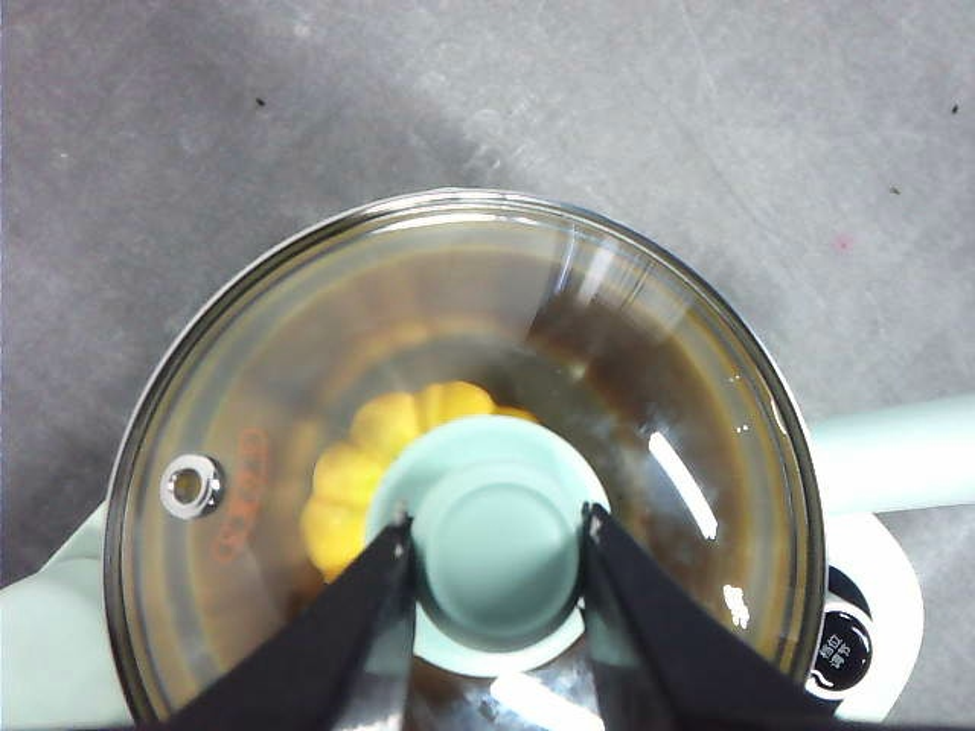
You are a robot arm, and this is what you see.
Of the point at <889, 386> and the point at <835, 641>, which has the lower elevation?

the point at <889, 386>

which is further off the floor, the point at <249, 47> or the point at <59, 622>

the point at <59, 622>

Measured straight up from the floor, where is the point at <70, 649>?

~88 mm

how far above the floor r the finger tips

~179 mm

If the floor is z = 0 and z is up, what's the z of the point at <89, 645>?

~88 mm

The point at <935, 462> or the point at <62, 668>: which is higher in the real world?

the point at <935, 462>

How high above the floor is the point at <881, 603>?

~60 mm

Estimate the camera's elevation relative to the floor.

~304 mm

